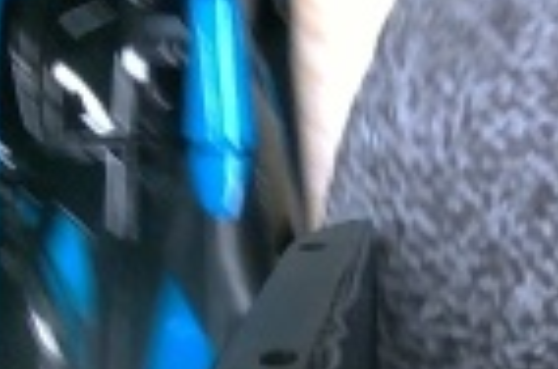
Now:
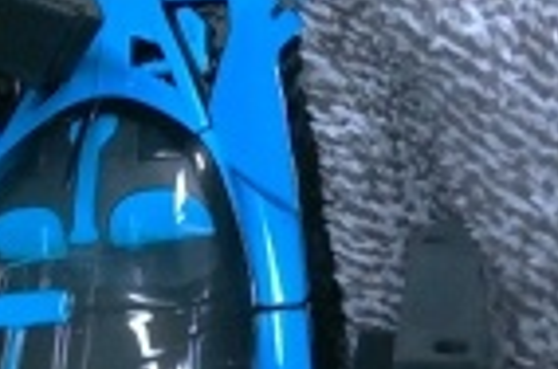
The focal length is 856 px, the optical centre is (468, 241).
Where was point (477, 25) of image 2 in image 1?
moved
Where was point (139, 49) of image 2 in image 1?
out of view
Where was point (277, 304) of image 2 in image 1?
out of view
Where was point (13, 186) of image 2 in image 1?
out of view
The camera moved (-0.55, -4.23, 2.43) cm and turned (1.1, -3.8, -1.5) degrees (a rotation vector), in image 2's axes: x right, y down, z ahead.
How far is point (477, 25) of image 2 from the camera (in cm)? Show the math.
In image 1: it moved, so can't triangulate
Depth ≈ 8.1 cm
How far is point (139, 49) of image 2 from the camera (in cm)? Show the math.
In image 1: out of view, so can't triangulate
Depth ≈ 11.7 cm
